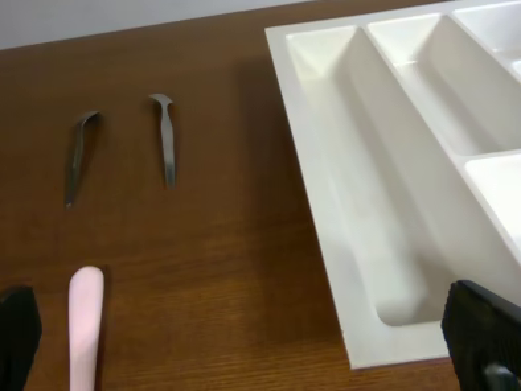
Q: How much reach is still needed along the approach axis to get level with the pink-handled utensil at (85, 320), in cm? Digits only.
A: 11.4
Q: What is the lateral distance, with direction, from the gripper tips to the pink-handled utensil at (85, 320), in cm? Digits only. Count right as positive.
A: -9.5
